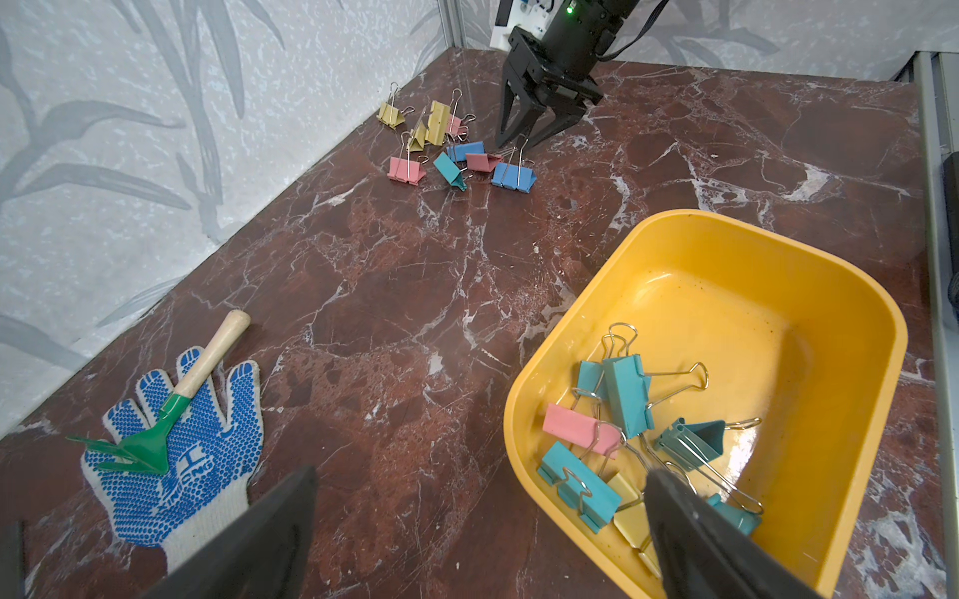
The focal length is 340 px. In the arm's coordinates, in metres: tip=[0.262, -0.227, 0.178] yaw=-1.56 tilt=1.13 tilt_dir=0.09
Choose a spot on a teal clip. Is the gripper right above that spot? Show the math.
Teal clip: at (584, 491)
Going straight down, the gripper lands at: (521, 535)
Error right in the picture: about 0.044 m
Error up in the picture: about 0.020 m
Picture right, in the arm's axes = (cos(yaw), sin(yaw)) = (cos(-1.56), sin(-1.56)) = (0.011, -1.000)
Picture up, in the arm's axes = (-sin(yaw), cos(yaw)) = (1.000, 0.011)
Move = error right * picture right + error up * picture up = 0.044 * (0.011, -1.000) + 0.020 * (1.000, 0.011) = (0.020, -0.044) m
Goal = tip + move = (0.262, -0.227) + (0.020, -0.044) = (0.282, -0.271) m
Distance to move = sqrt(0.020^2 + (-0.044)^2) = 0.048 m
Lined up (within 0.02 m)? 0.048 >= 0.02, so no
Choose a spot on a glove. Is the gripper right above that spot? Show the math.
Glove: at (175, 510)
Going straight down, the gripper lands at: (521, 535)
Error right in the picture: about -0.274 m
Error up in the picture: about 0.019 m
Picture right, in the arm's axes = (cos(yaw), sin(yaw)) = (cos(-1.56), sin(-1.56)) = (0.011, -1.000)
Picture up, in the arm's axes = (-sin(yaw), cos(yaw)) = (1.000, 0.011)
Move = error right * picture right + error up * picture up = -0.274 * (0.011, -1.000) + 0.019 * (1.000, 0.011) = (0.016, 0.274) m
Goal = tip + move = (0.262, -0.227) + (0.016, 0.274) = (0.278, 0.047) m
Distance to move = sqrt(0.016^2 + 0.274^2) = 0.274 m
Lined up (within 0.02 m)? 0.274 >= 0.02, so no
